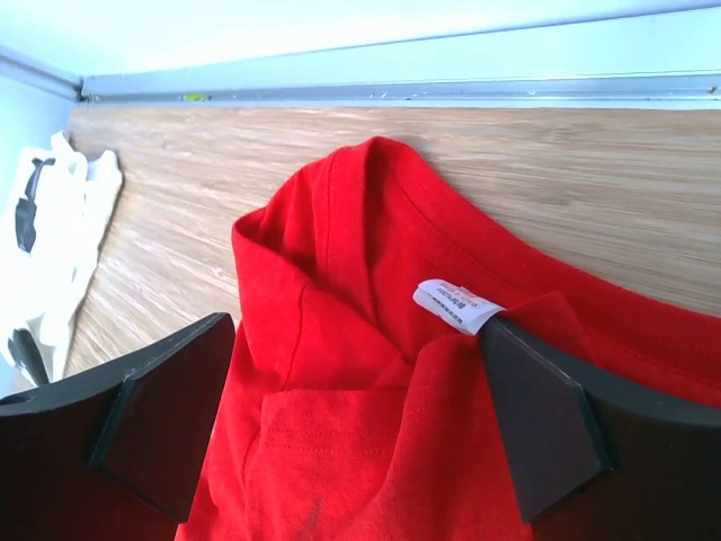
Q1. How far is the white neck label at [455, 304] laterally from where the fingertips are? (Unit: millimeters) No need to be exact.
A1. right by 33 mm

